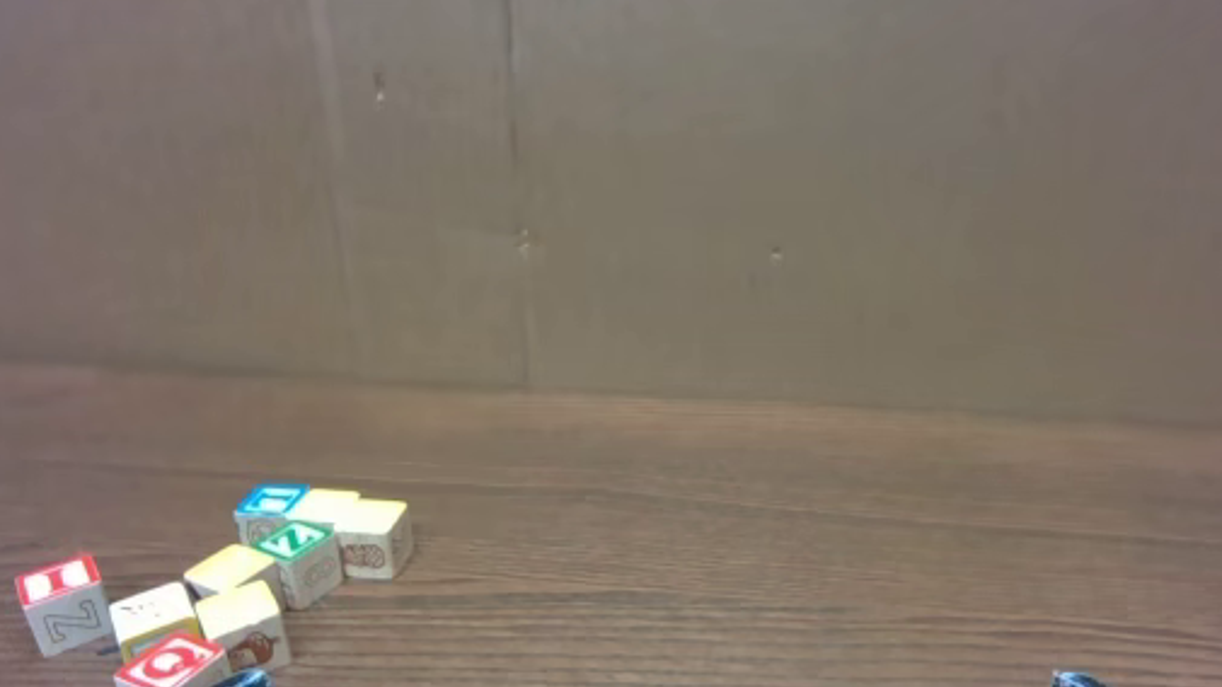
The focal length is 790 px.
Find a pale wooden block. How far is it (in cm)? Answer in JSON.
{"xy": [64, 601], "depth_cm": 35.7}
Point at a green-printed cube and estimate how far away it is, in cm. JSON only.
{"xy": [306, 550], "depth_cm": 39.1}
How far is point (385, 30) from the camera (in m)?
0.550
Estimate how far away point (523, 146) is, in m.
0.573
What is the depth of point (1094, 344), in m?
0.589
